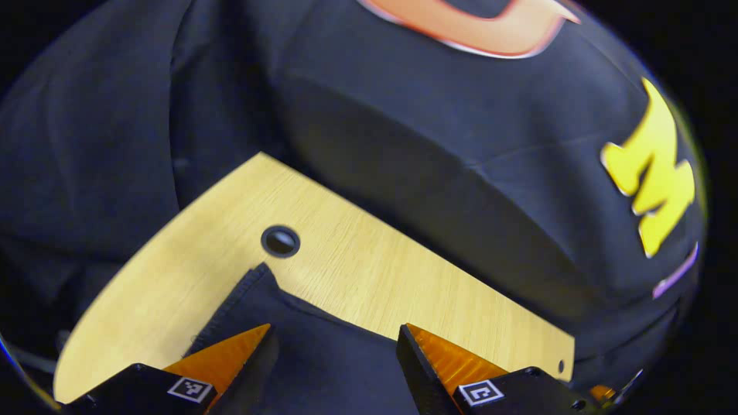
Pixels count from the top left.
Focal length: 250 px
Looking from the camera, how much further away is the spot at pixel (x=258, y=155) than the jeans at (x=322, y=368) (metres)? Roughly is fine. 0.21 metres.
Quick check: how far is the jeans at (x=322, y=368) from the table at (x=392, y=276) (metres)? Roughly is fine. 0.20 metres.
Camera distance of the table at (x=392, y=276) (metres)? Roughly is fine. 0.37 metres.
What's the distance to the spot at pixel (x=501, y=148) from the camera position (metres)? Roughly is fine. 0.30 metres.
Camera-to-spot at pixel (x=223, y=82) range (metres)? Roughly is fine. 0.34 metres.
